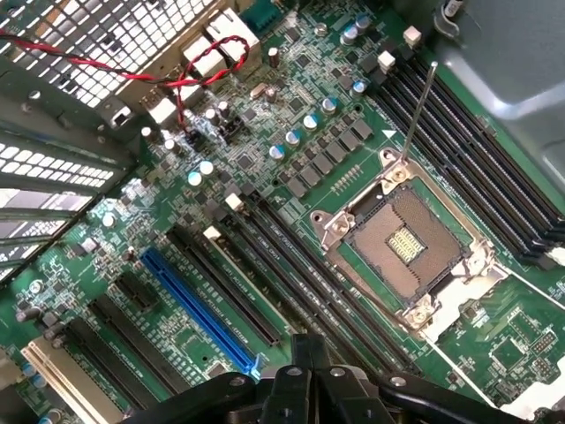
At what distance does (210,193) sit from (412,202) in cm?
12.1

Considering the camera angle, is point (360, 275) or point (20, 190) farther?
point (360, 275)

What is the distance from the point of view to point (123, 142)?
204mm

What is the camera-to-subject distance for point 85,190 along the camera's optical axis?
18.5 cm

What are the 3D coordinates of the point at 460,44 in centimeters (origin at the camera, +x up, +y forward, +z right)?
(9.7, 19.5, 10.1)

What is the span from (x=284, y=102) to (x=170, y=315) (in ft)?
0.478

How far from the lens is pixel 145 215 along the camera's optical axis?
8.20 inches

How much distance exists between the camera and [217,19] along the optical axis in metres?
0.178

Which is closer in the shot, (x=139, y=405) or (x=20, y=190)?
(x=20, y=190)

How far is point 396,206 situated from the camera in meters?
0.207

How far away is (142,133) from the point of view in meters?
0.195

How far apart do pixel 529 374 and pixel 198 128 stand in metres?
0.250

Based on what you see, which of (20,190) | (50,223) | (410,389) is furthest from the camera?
(50,223)

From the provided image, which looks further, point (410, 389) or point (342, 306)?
point (342, 306)

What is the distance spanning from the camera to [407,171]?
206 mm

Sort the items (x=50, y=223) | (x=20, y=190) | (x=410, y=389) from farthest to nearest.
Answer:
(x=50, y=223)
(x=20, y=190)
(x=410, y=389)

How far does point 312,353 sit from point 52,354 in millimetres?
160

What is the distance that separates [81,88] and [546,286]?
0.275 m

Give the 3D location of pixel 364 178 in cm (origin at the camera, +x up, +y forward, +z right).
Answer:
(2.2, 20.9, 4.9)

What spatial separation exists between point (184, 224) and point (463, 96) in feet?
0.612

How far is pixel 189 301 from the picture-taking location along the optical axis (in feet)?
0.651

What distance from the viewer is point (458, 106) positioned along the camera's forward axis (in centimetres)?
20.6

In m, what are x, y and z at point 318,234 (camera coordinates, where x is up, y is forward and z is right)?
(-0.011, 0.207, 0.022)
